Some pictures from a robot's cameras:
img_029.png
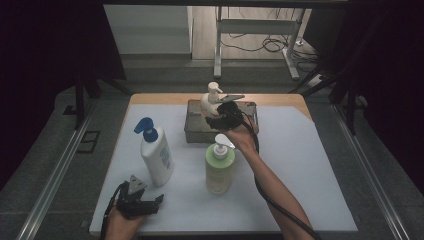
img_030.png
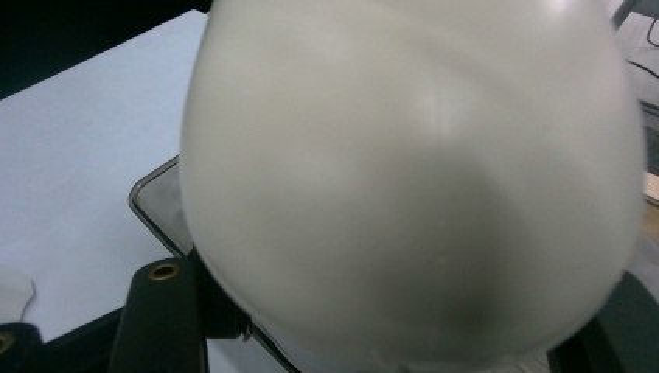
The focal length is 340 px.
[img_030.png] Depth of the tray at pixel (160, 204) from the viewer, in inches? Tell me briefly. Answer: Looks like 5.9 inches.
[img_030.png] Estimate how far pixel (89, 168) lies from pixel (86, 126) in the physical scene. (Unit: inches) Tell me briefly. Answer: Straight line: 2.0 inches.
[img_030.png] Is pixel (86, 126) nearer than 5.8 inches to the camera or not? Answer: no
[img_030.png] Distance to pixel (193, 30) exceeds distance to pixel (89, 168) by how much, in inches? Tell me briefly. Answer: Just about 4.4 inches.
